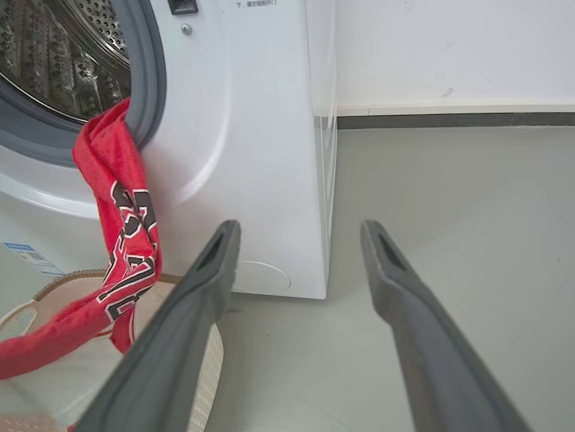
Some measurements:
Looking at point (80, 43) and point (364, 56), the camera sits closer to point (80, 43).
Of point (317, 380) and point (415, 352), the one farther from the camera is point (317, 380).
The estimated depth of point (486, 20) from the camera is 66.1 centimetres.
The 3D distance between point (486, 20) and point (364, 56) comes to 28.2 centimetres.
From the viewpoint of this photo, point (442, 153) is 79.7 centimetres away.
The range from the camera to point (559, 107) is 76.0 centimetres.
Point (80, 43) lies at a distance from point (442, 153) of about 88.9 centimetres.
